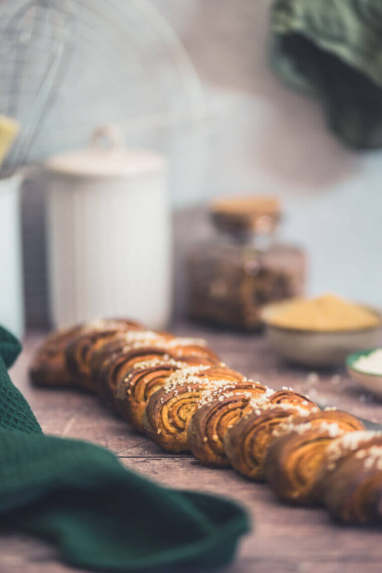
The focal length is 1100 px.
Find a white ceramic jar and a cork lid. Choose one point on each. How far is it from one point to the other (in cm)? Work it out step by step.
White ceramic jar: pixel (109, 233), depth ≈ 98.8 cm
Cork lid: pixel (246, 214), depth ≈ 100.5 cm
Gap across the image ≈ 12.6 cm
Depth gap = 100.5 - 98.8 = 1.7 cm
Straight-line distance = sqrt(gap across the image^2 + depth gap^2) = sqrt(12.6^2 + 1.7^2) = 12.7 cm
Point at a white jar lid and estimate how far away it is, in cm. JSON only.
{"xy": [106, 157], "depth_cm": 99.3}
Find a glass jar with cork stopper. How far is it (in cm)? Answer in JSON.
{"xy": [243, 264], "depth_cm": 101.1}
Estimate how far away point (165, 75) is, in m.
1.06
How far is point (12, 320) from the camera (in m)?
0.98
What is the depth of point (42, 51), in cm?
103.9
